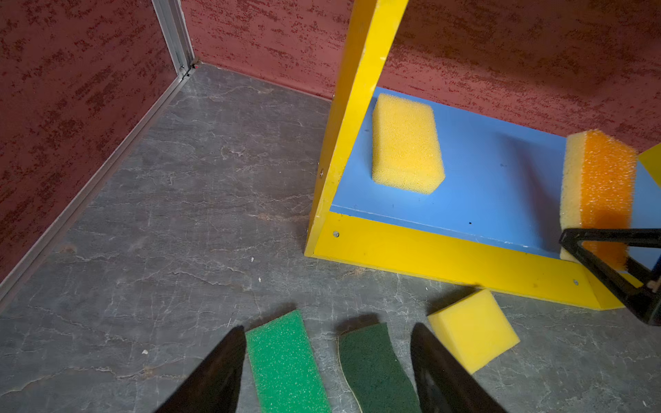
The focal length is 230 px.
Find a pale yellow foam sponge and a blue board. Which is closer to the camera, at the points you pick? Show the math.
Pale yellow foam sponge: at (407, 164), depth ≈ 23.7 cm
Blue board: at (494, 204), depth ≈ 26.7 cm
Compare the depths: 23.7 < 26.7
Answer: pale yellow foam sponge
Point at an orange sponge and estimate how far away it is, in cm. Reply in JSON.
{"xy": [600, 161], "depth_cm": 20.8}
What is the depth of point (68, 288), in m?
0.272
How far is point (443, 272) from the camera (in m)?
0.361
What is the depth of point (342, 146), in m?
0.162
